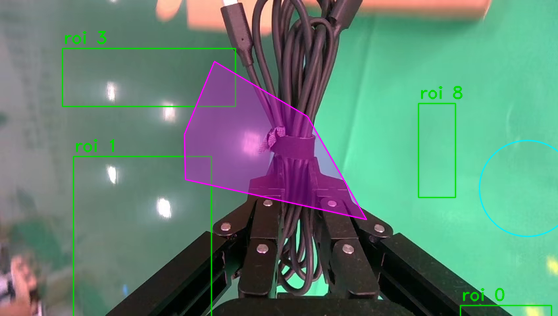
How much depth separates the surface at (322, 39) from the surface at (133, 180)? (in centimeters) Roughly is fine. Depth difference is 49 centimetres.
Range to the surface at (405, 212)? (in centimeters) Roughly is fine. The depth is 33 centimetres.
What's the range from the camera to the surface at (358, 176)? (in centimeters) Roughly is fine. Estimated at 35 centimetres.
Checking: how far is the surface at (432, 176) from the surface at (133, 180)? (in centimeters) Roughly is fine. 57 centimetres
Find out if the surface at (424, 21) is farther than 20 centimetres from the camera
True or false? true
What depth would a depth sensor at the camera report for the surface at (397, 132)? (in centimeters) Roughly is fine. I'd say 32 centimetres.
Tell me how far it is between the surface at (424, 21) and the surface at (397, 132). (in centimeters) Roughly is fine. 12 centimetres or so.
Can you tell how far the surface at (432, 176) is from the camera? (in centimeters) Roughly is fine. I'd say 31 centimetres.
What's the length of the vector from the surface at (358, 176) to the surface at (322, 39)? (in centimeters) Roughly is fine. approx 25 centimetres
